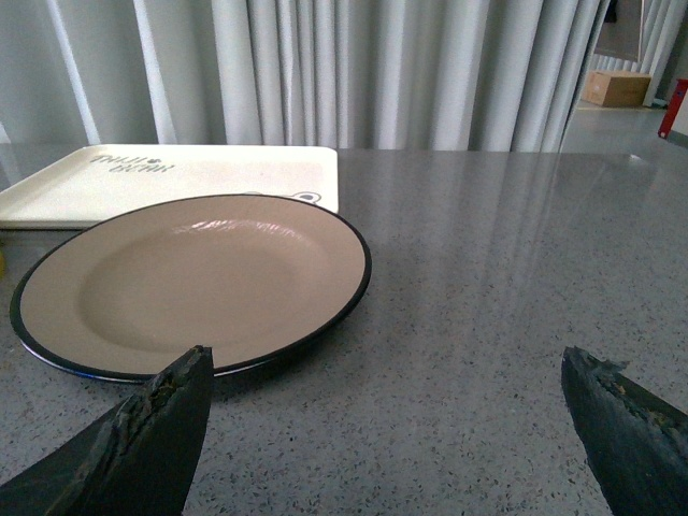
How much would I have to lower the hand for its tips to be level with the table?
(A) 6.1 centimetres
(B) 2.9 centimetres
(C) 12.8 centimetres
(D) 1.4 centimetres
C
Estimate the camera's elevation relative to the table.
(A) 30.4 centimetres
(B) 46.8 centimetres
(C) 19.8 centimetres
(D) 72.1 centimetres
C
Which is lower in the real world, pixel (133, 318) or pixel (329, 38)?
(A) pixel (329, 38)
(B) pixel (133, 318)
B
